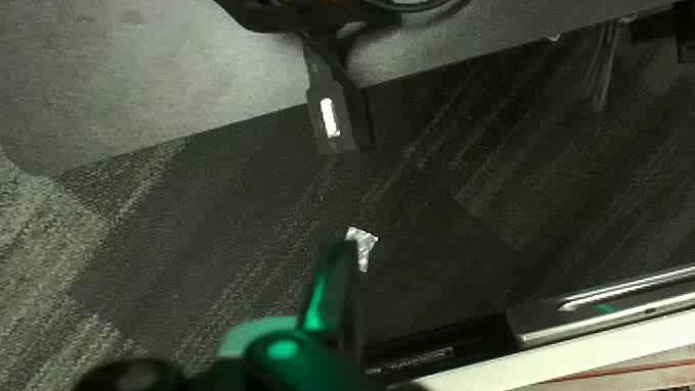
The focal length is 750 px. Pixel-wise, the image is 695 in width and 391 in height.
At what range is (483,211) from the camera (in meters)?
1.324

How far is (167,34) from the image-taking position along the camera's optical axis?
18.00 inches

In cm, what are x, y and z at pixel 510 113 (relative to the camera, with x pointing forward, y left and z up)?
(131.2, -29.0, 14.5)

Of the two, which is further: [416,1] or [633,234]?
[633,234]

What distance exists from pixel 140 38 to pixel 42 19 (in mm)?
56

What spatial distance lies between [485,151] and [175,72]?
3.043 ft

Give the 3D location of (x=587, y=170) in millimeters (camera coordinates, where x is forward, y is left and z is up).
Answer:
(1294, -426, 45)

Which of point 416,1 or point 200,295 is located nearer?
point 416,1

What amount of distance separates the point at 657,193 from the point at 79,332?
3.519 ft

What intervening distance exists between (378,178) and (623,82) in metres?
0.467

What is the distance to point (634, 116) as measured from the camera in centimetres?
128.1

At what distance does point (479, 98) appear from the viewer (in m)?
1.320

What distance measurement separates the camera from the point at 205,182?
4.572 feet

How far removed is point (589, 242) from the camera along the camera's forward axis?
1294 mm

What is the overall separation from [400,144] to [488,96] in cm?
17.7

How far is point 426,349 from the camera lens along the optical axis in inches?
16.27

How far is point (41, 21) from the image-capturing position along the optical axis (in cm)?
46.7

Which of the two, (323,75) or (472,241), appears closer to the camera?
(323,75)

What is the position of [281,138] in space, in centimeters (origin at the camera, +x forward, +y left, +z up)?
(137.3, 11.3, 10.0)

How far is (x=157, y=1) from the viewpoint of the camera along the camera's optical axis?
1.496 ft

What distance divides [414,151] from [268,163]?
261 mm
